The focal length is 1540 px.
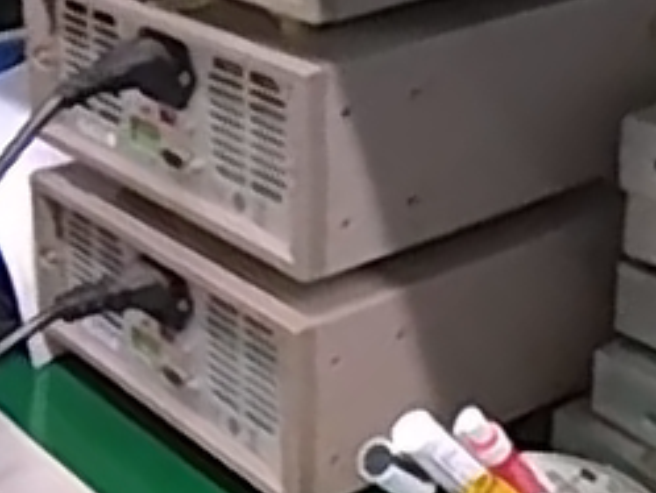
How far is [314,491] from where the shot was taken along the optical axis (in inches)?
25.51

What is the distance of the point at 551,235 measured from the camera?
0.690 m

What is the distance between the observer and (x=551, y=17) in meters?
0.656

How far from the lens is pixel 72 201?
0.746m

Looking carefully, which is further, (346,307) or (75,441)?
(75,441)

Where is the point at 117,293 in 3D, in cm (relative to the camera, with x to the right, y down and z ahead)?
(-9.3, 2.1, 67.4)

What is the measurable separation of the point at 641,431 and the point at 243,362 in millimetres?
172

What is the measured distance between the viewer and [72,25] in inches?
28.27

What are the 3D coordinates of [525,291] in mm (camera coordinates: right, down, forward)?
(86, 19, 692)

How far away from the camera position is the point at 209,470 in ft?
2.318

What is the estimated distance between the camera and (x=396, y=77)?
610 mm

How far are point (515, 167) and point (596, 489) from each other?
0.451 feet

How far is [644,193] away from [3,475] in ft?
1.015

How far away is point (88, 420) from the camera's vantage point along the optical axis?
2.610 ft

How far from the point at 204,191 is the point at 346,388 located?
10.3 cm

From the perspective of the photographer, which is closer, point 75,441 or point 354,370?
point 354,370

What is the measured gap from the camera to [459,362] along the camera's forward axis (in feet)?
2.241

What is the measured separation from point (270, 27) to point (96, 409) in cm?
26.1

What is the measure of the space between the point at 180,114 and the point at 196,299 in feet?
0.282

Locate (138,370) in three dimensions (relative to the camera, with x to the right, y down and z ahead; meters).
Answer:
(-0.092, 0.060, 0.742)
